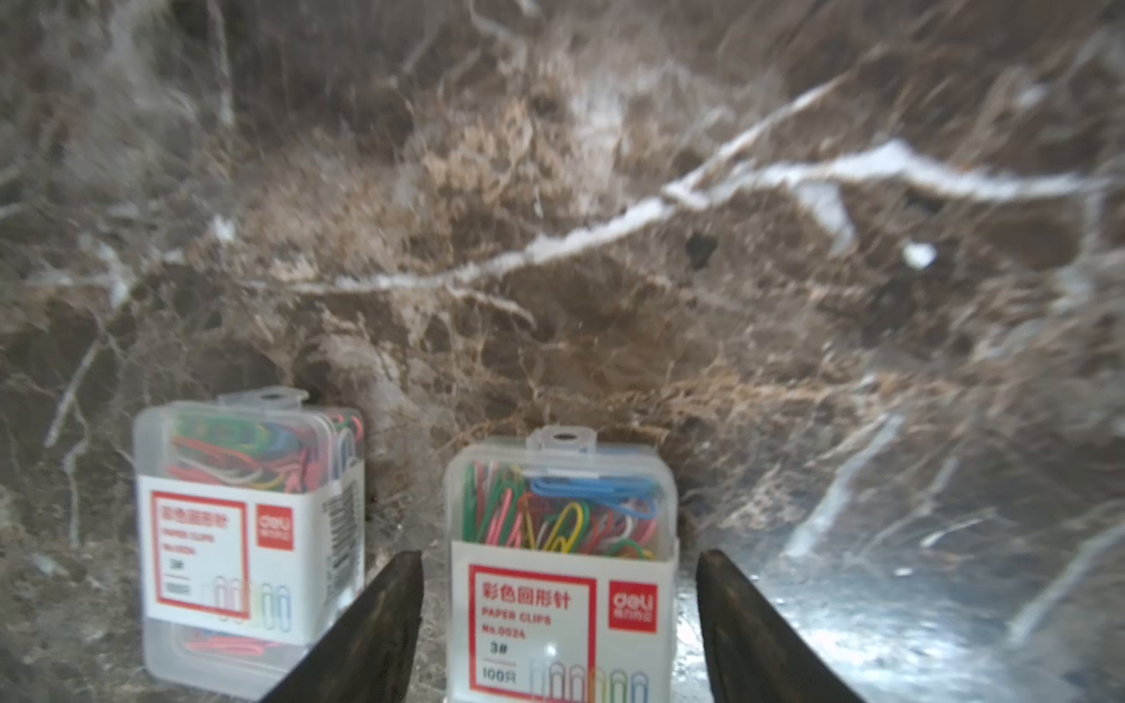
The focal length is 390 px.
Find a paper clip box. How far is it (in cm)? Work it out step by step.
Location: (563, 608)
Edges: (450, 564), (676, 564)
Size in pixels = 676 - 450 = 226 px
True size ≈ 4.9 cm
Depth = focal length × true size / size in pixels = 390 × 4.9 / 226 = 8.5 cm
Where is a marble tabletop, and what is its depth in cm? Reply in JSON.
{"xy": [608, 243], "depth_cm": 10.2}
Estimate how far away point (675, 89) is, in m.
0.097
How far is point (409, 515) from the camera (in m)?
0.116
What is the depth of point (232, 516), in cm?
9.5
